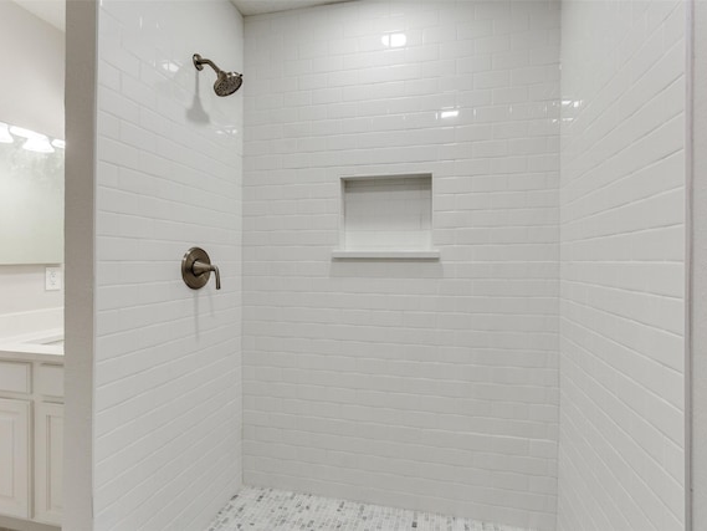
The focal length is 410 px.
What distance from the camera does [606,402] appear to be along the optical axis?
124 centimetres

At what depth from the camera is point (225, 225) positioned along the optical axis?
1.98m

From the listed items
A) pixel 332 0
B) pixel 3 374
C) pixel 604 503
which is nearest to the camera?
pixel 604 503

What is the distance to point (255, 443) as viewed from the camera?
2126 mm

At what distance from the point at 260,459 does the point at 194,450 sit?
0.47 metres

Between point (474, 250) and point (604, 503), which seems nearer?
point (604, 503)

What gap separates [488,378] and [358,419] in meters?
0.66

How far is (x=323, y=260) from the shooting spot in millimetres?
2035

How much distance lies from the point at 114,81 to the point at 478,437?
201 cm

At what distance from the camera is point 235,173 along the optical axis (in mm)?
2065

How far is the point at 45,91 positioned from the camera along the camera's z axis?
2.22 m

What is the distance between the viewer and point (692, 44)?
2.65ft

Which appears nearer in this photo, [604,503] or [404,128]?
[604,503]

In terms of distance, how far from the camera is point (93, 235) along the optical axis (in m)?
1.25

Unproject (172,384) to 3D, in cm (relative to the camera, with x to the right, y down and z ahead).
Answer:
(-72, 47, 161)

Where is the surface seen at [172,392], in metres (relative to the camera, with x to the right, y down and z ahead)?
(-0.72, 0.50, 1.61)

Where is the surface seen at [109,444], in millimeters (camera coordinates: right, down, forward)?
(-783, 575, 1307)

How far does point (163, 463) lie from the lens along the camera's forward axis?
1561 millimetres

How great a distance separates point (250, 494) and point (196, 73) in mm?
2009

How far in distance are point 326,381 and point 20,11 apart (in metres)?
2.44

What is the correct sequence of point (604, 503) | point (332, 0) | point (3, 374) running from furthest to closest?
point (332, 0) → point (3, 374) → point (604, 503)

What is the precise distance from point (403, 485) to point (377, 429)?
0.28m

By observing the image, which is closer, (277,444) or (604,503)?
(604,503)
